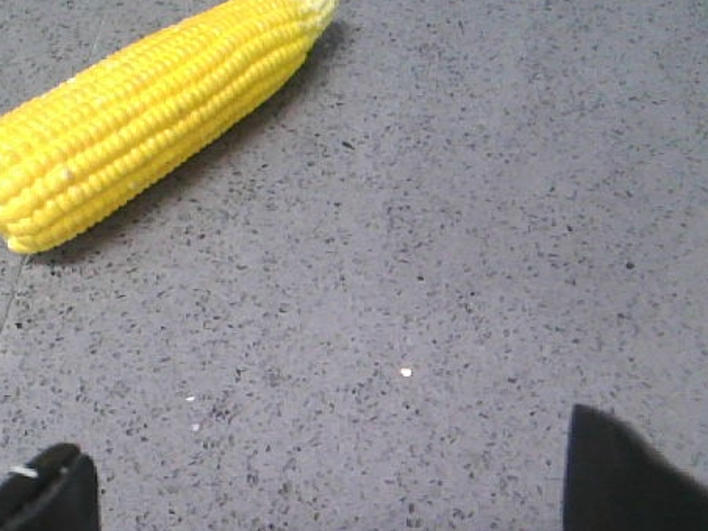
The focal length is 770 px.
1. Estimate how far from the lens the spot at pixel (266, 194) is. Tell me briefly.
Approximately 12.6 in.
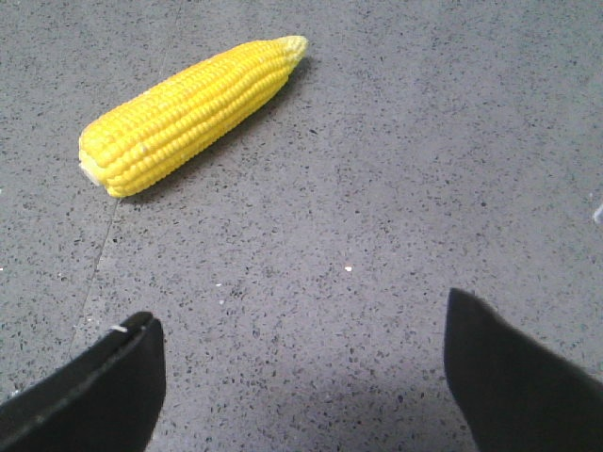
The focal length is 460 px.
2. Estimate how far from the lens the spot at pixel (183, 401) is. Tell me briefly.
Approximately 9.2 in.
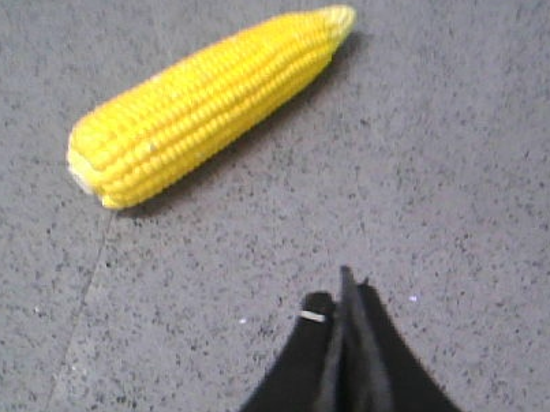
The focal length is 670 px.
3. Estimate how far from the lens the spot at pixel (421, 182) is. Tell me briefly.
Approximately 13.5 in.
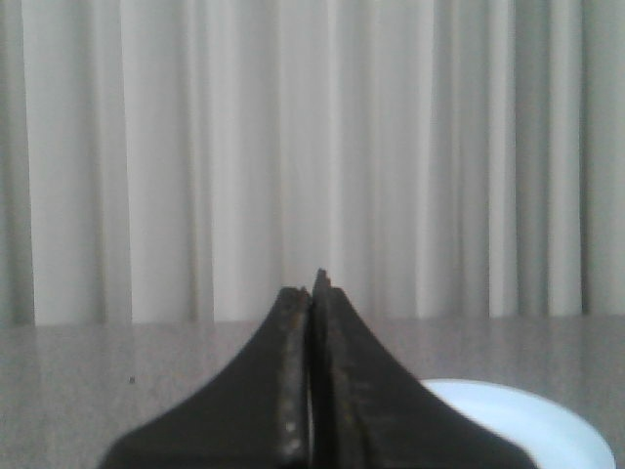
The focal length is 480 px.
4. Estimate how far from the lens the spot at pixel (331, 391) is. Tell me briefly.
Approximately 3.2 in.
